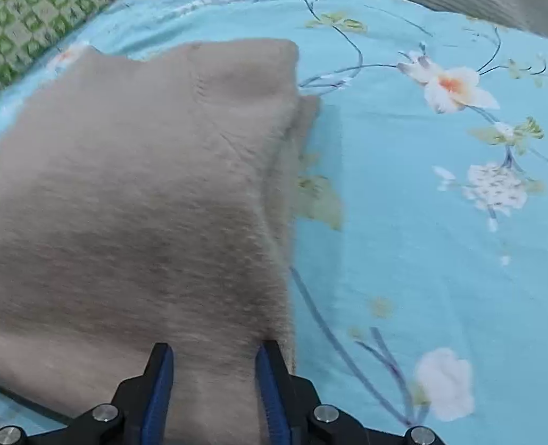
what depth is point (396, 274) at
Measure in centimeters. Around 14.9 centimeters.
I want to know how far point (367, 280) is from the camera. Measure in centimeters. Its depth is about 14.8 centimeters.
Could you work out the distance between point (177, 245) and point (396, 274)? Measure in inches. That's roughly 4.0 inches.
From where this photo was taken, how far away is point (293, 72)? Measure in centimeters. I'd estimate 18.8 centimeters.
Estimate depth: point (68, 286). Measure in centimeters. Estimated at 11.2 centimeters.
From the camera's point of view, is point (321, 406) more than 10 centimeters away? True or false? False
